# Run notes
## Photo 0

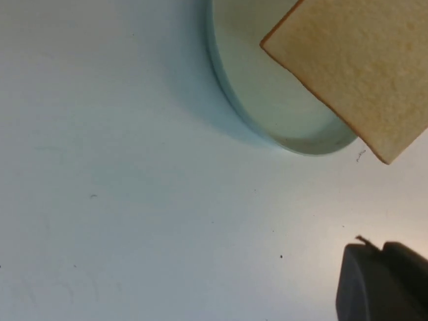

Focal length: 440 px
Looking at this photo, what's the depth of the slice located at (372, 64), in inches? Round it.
About 10 inches
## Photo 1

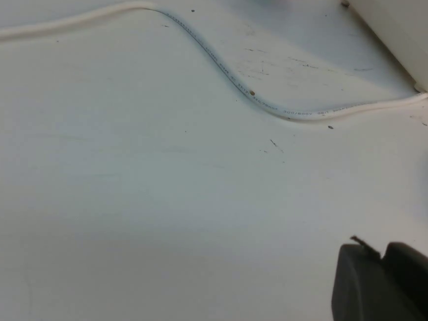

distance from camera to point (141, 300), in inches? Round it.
About 8 inches
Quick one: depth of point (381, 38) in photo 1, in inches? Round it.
About 18 inches
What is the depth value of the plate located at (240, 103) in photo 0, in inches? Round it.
About 12 inches
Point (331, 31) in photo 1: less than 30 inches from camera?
Yep
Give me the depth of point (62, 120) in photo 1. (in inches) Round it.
About 10 inches
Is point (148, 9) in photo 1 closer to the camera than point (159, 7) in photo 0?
Nope
